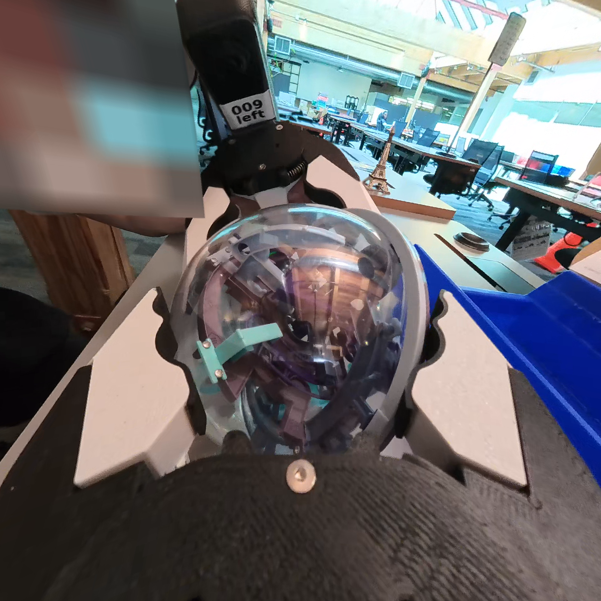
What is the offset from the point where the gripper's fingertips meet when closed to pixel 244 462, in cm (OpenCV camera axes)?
(-1.2, 4.8, -10.1)

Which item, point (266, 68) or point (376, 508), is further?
point (266, 68)

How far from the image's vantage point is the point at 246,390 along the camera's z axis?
0.113 m

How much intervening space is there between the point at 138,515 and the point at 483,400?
8.3 centimetres

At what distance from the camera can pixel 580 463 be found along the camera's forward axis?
5.6cm

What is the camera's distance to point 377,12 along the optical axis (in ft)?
15.074

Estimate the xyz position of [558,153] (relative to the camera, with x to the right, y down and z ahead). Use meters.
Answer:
(4.380, -2.503, 4.285)

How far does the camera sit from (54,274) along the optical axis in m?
0.760

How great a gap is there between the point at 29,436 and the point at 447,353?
243 mm

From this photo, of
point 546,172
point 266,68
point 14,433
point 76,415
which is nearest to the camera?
point 76,415

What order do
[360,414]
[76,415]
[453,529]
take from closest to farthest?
[453,529]
[76,415]
[360,414]

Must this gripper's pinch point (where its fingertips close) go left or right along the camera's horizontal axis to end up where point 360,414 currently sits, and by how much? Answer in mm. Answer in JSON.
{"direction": "right", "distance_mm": 24}

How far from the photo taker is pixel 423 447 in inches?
2.58

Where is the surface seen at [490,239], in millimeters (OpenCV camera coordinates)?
(2495, -802, 3303)

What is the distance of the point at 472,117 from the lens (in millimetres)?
4935

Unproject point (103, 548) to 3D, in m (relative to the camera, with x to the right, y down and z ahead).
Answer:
(-0.032, 0.040, 0.041)

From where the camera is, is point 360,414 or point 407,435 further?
point 360,414

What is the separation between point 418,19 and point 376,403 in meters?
7.210

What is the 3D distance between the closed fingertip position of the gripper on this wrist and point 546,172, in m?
4.925

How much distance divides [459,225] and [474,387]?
86.4 centimetres

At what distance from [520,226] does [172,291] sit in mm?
2692

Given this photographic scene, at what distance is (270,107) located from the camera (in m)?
0.197

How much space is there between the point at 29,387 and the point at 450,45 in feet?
24.403

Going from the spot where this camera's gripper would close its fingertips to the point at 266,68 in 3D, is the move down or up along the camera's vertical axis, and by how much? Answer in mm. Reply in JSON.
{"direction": "up", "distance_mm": 138}

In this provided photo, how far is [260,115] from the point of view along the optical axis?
0.201 m

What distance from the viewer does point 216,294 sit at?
12.5 centimetres

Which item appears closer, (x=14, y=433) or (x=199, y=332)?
(x=199, y=332)
